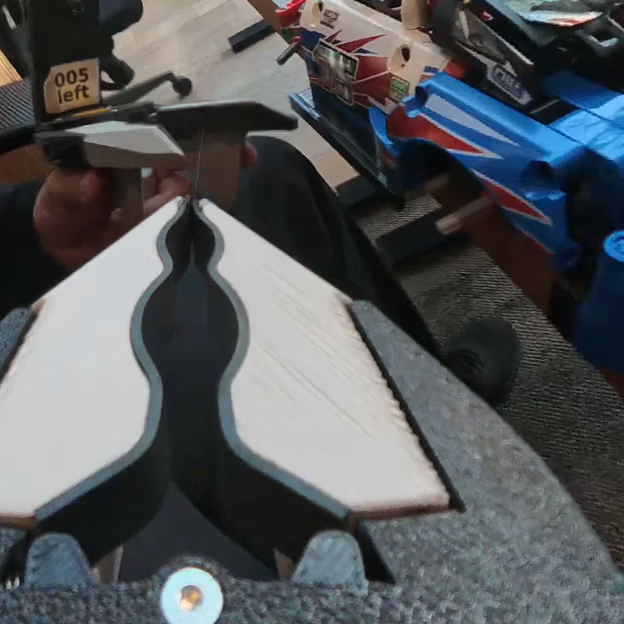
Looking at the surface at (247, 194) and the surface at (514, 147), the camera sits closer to the surface at (514, 147).
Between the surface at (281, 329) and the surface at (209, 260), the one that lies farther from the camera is the surface at (209, 260).
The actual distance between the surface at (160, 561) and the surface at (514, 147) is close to 0.175 meters.
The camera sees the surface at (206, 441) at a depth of 0.214 meters.
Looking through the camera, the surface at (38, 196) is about 0.299 meters away.
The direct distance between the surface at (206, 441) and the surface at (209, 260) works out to 0.117 meters.
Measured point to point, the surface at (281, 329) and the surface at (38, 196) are 0.275 meters apart.
